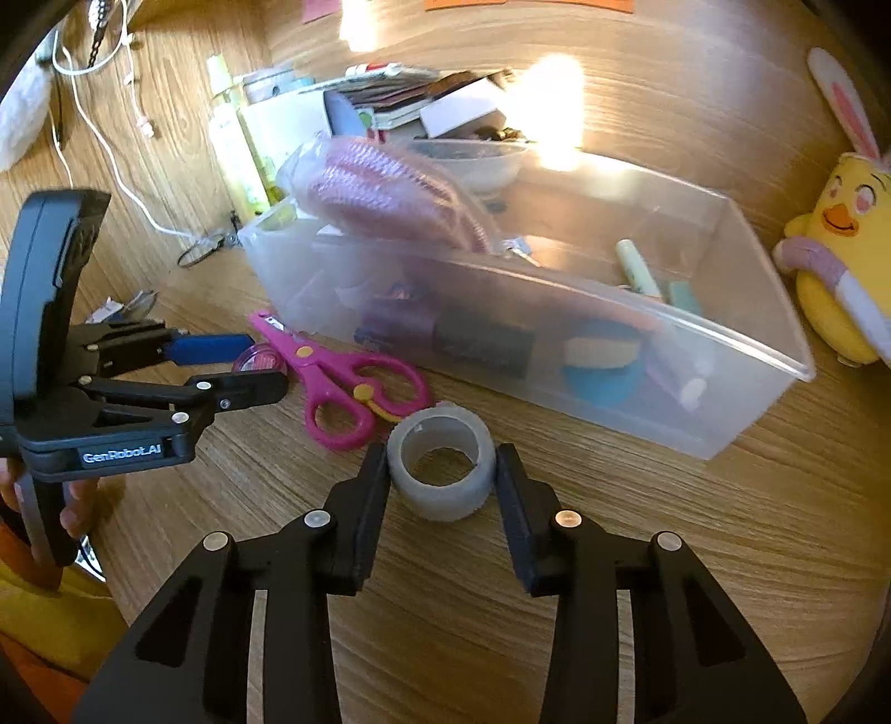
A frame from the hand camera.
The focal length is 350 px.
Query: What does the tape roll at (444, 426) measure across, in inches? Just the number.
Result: 1.4
